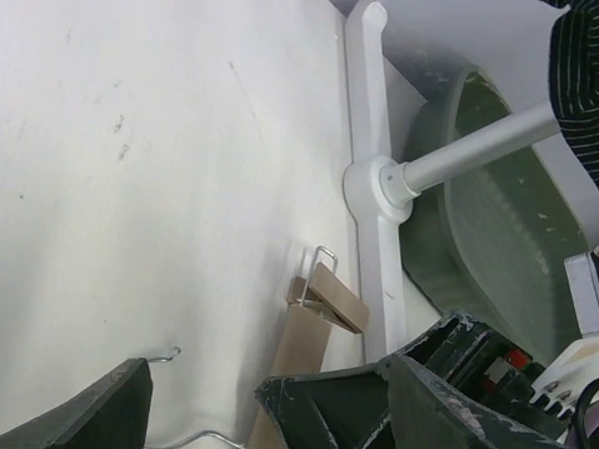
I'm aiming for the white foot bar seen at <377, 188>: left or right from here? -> right
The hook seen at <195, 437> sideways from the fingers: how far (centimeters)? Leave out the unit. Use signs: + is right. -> -3.9
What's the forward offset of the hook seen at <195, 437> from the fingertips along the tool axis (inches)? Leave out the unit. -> 1.6
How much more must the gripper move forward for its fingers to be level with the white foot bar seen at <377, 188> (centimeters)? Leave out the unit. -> 24.4
